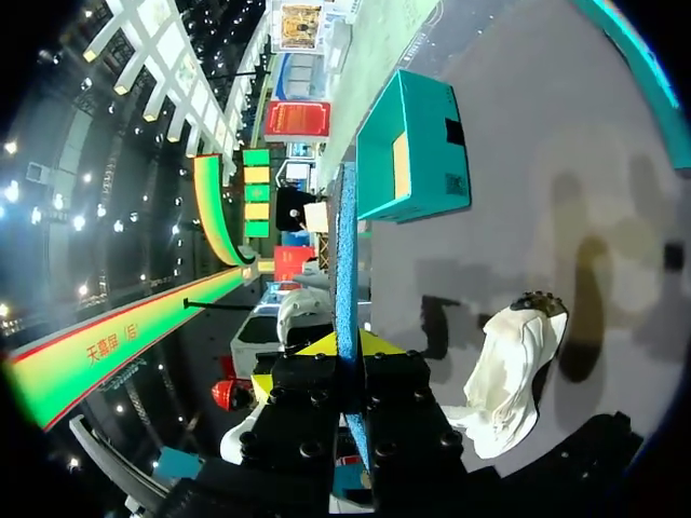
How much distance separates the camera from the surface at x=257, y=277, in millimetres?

Around 7953 millimetres.

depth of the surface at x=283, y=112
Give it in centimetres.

About 631 centimetres.

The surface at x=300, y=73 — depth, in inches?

It's about 233 inches away.

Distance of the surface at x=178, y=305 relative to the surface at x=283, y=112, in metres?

Looks like 6.94 metres.

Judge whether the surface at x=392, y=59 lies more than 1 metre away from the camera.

Yes.

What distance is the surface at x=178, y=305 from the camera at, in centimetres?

Depth: 535 centimetres.

